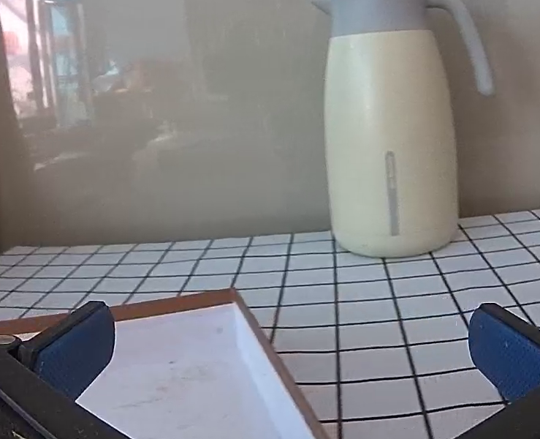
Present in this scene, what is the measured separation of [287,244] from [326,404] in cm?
30.0

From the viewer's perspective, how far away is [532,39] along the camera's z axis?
1.870 ft

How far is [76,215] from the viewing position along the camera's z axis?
0.692 metres

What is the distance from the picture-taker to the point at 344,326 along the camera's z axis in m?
0.396

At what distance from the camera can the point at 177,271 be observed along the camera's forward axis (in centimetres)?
54.3

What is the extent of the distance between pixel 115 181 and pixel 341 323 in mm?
390

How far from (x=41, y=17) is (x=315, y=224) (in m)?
0.442

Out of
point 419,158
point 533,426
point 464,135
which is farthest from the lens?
point 464,135

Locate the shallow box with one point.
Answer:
(253, 347)

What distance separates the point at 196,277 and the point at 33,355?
1.406 ft

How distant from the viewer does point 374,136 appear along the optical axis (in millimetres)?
486

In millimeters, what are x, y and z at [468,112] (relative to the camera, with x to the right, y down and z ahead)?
(231, -123, 601)

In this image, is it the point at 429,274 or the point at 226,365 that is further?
the point at 429,274

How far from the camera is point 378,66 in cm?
47.5

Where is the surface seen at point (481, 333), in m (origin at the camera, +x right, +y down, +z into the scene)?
(0.053, 0.029, 0.129)

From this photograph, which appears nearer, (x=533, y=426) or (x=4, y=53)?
(x=533, y=426)

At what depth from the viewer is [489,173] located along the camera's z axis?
2.019ft

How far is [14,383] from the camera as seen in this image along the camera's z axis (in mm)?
80
